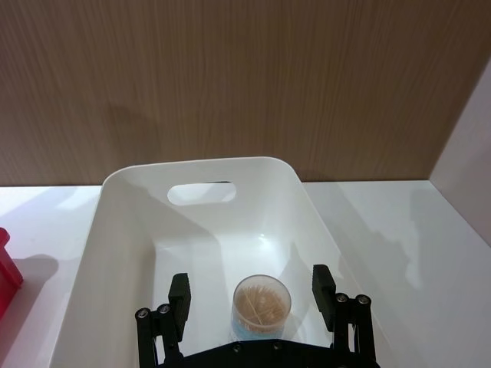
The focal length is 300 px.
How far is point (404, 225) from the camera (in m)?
0.433
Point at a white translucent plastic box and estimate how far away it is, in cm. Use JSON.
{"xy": [246, 221], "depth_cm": 38.5}
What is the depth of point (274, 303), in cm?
24.4
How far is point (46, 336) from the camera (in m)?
0.293
